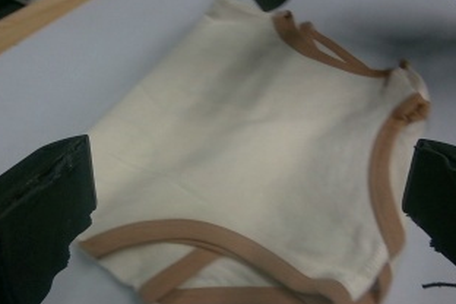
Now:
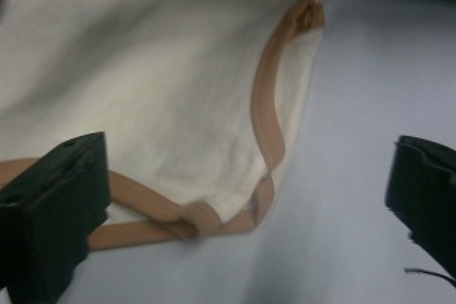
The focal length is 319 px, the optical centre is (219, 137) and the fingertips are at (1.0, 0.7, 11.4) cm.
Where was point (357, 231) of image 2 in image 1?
out of view
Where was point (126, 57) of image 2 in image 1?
[250, 134]
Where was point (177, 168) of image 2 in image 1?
[306, 244]
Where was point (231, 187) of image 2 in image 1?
[356, 268]
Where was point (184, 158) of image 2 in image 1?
[312, 235]
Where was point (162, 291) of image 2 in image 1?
out of view
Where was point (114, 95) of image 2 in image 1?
[245, 169]
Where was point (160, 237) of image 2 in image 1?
out of view
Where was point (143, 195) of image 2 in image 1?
[277, 264]
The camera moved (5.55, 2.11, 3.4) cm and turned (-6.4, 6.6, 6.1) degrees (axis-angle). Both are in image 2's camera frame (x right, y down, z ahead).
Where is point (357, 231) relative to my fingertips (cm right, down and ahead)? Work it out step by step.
Match in image 1: out of view, so can't triangulate
Depth by eye ≈ 14.8 cm
Right of the camera = (x - centre x) · depth / focal length = (357 - 219) · 14.8 / 319 = 6.4 cm
Down from the camera = (y - centre y) · depth / focal length = (231 - 137) · 14.8 / 319 = 4.4 cm
From the fingertips = (right, down, depth) - fingertips = (6.4, 4.4, 14.8) - (1.0, 0.7, 11.4) = (5.4, 3.7, 3.4) cm
Between the fingers? no
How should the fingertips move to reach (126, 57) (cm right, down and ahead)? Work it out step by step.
Match in image 1: (250, 134)
Lens distortion: small
Corrected for the turn = (250, 134) rotated by (6.4, -6.6, -6.1) degrees = (211, 97)
Shift in x = 211 - 126 = 85 px
Pixels from centre = 211 - 219 = -8 px
Depth = (focal length · move right - pixels from centre · move ahead) / shift = (319 · 5.55 - (-8) · 3.4) / 85 = (1770.45 - (-27.2)) / 85 = 1797.65 / 85 = 21.1 cm
Right of the camera = (x - centre x) · depth / focal length = (126 - 219) · 21.1 / 319 = -6.2 cm
Down from the camera = (y - centre y) · depth / focal length = (57 - 137) · 21.1 / 319 = -5.3 cm
From the fingertips = (right, down, depth) - fingertips = (-6.2, -5.3, 21.1) - (1.0, 0.7, 11.4) = (-7.2, -6.0, 9.7) cm
Between the fingers? no
